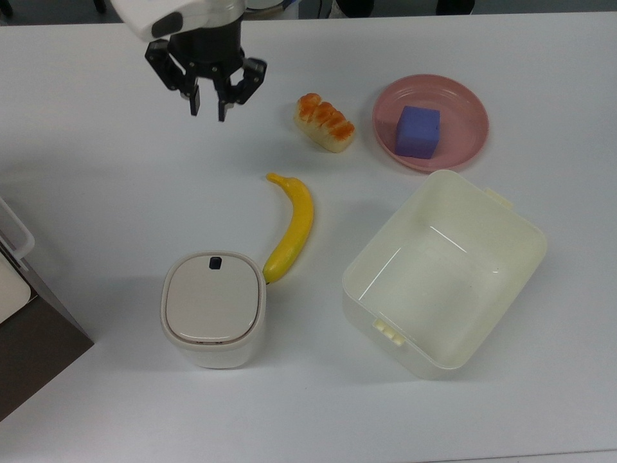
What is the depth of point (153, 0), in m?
0.510
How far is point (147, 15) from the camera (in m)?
0.507
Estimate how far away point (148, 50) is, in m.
0.631
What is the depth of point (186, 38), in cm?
57.1
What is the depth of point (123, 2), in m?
0.514
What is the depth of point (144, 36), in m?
0.515
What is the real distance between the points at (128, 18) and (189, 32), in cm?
6.7
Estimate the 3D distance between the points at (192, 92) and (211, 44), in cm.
12.2
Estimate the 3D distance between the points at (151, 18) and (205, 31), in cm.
6.5
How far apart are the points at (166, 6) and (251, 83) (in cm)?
15.9
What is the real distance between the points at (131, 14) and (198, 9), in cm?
6.0
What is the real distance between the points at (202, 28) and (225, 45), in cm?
3.3
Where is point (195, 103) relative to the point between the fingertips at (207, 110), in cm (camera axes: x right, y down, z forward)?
-1.4, -0.8, -0.8
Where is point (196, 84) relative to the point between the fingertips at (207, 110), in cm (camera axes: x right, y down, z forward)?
-0.9, -2.6, -2.8
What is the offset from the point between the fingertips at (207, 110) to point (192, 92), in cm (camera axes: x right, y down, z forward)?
-1.2, -1.4, -3.7
